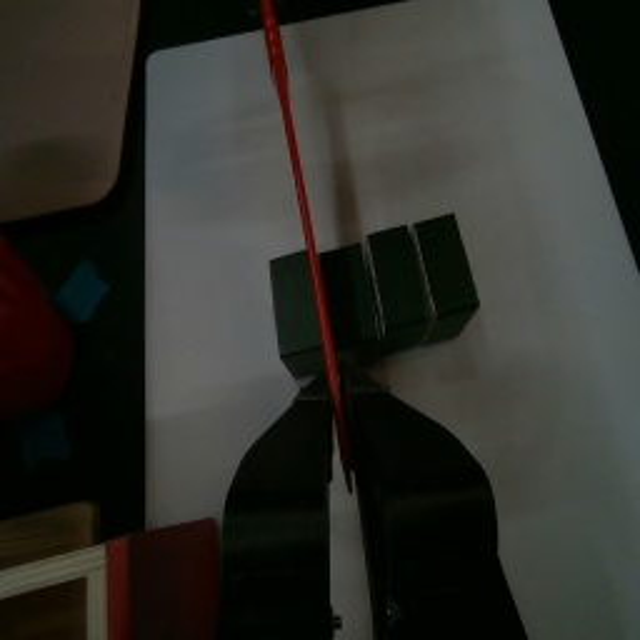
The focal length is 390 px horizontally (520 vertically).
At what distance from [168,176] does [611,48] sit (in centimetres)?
25.9

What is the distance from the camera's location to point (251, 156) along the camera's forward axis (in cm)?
21.5

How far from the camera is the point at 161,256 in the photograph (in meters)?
0.204

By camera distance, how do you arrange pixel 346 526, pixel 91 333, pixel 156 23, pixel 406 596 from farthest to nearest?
pixel 156 23 > pixel 91 333 > pixel 346 526 > pixel 406 596

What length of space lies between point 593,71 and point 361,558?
0.775ft

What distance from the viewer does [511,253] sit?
0.195 meters

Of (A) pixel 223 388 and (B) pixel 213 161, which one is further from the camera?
(B) pixel 213 161

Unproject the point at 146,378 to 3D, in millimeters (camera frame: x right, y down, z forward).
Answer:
(-86, 19, 189)

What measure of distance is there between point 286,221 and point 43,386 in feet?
0.434

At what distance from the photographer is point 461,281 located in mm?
151

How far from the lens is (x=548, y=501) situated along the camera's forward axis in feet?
0.550

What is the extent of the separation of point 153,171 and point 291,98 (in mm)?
84

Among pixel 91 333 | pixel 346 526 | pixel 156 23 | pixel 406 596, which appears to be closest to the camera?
pixel 406 596

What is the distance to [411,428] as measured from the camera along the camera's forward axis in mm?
92

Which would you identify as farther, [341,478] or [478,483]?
[341,478]

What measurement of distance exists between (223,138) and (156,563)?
0.170 metres

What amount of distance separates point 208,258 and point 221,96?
78 millimetres

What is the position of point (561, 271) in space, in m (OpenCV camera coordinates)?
(0.120, -0.021, 0.191)

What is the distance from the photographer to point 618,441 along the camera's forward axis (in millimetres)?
171

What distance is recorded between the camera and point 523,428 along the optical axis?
0.175 meters

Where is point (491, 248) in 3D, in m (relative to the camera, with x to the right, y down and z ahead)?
(0.087, -0.030, 0.196)

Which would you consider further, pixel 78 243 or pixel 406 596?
pixel 78 243

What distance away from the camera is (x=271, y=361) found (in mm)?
188
